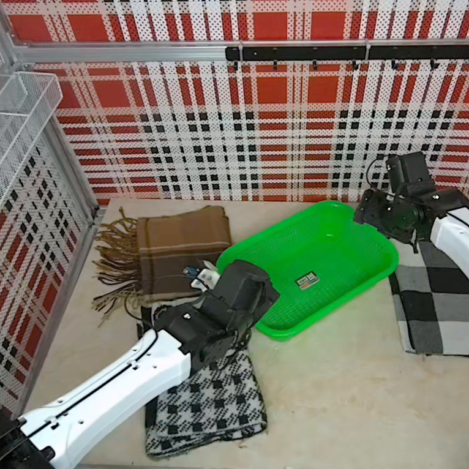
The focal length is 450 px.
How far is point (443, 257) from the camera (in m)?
1.112
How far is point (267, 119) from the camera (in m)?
1.079
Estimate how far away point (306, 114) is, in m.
1.072
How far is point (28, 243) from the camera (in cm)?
100.1
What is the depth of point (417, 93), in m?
1.024
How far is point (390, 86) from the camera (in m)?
1.014
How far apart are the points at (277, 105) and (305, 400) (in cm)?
66.3
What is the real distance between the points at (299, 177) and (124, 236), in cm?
49.3
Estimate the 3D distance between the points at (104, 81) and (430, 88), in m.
0.726
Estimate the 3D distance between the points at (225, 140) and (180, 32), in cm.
28.7
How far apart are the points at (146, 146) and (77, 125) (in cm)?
16.4
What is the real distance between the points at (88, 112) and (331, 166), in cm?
61.6
